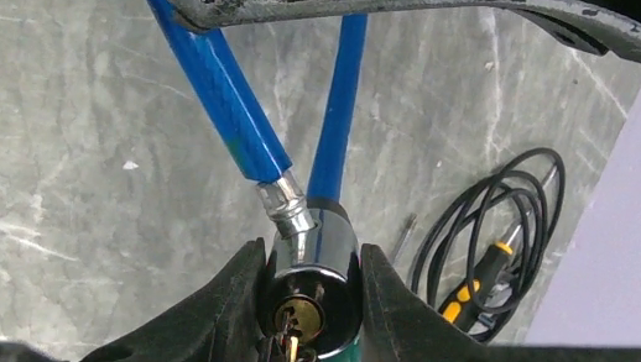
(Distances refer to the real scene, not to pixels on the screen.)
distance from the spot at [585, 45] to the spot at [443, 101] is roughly 20.8 centimeters
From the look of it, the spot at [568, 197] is 53.7 centimeters from the camera.
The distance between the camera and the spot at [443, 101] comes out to 36.1 centimeters.
